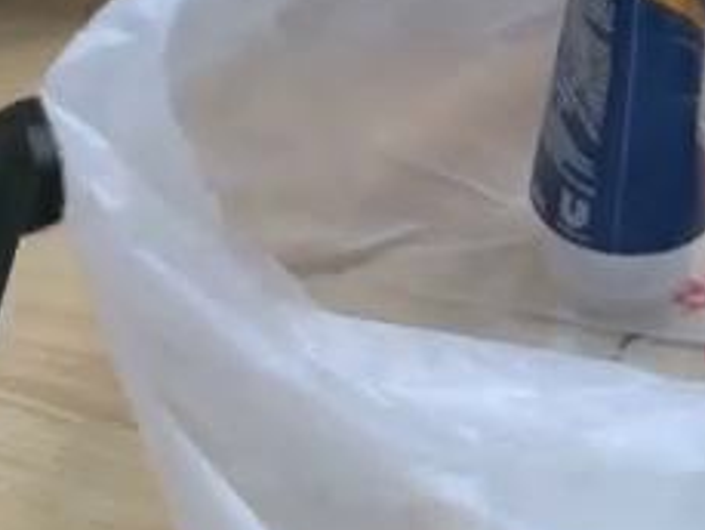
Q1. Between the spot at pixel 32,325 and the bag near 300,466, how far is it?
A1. 6.6 in

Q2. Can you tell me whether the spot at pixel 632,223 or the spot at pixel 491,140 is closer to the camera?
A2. The spot at pixel 632,223

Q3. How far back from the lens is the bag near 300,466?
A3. 8.2 in

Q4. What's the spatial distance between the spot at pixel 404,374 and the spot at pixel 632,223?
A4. 3.8 in

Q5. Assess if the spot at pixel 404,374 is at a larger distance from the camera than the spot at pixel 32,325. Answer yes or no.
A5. No

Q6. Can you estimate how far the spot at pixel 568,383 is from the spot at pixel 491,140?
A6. 5.4 in

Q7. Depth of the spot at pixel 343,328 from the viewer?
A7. 9.7 in

